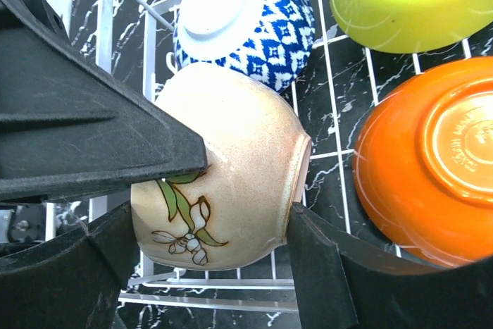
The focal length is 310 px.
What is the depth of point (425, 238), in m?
0.149
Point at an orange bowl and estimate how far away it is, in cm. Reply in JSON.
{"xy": [451, 156], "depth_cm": 12.9}
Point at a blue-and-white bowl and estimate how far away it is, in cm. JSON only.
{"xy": [260, 36], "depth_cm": 19.8}
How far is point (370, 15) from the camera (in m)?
0.179
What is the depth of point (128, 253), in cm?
12.9
